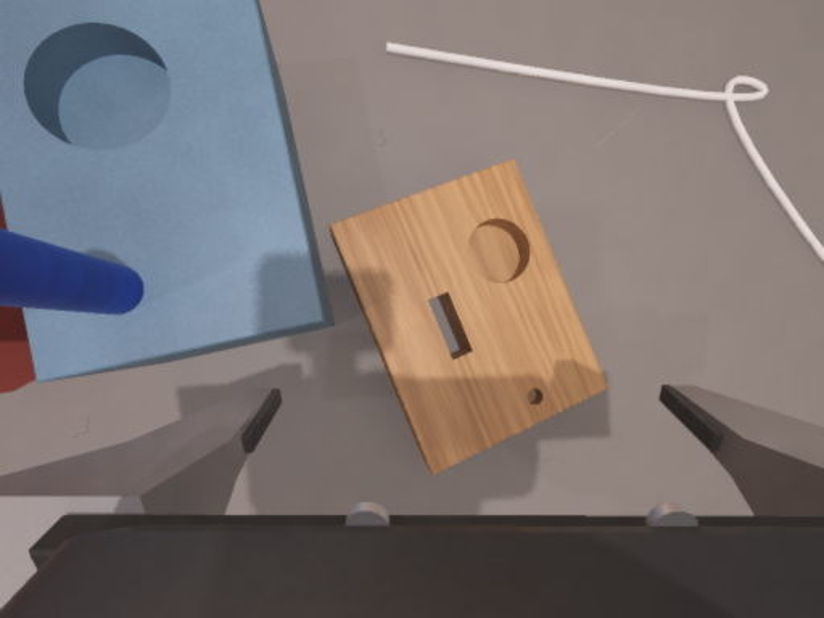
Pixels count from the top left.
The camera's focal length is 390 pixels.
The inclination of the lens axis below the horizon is 80 degrees.
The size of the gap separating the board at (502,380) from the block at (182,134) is 0.006 metres.
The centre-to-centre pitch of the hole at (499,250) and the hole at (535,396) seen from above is 0.059 metres.
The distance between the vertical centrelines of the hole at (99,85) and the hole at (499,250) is 0.122 metres.
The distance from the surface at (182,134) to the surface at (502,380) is 0.129 metres.
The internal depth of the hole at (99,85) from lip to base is 0.011 metres.
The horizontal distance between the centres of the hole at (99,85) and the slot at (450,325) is 0.114 metres.
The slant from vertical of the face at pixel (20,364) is 0 degrees.
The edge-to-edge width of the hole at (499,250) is 0.026 metres.
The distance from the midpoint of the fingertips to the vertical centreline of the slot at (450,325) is 0.020 metres.
